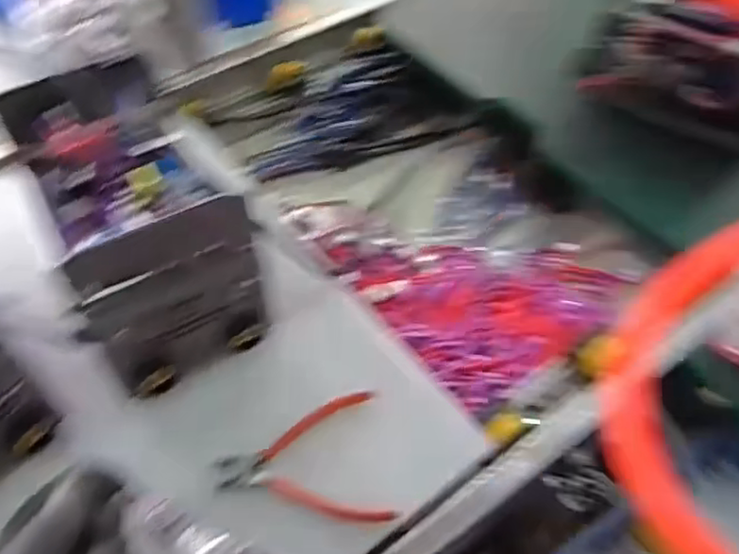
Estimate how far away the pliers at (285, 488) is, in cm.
55.6
